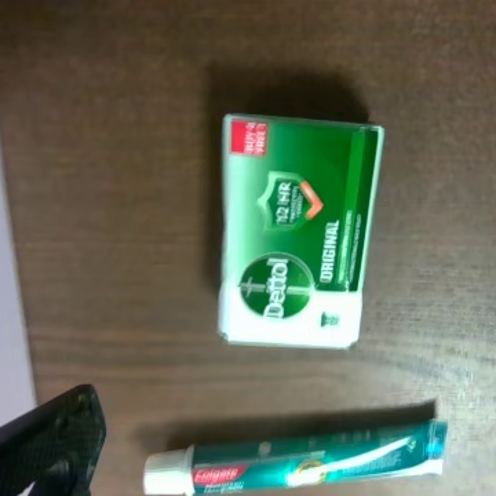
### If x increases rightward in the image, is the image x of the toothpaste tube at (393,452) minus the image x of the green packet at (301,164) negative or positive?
positive

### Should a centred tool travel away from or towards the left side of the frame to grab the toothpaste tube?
away from

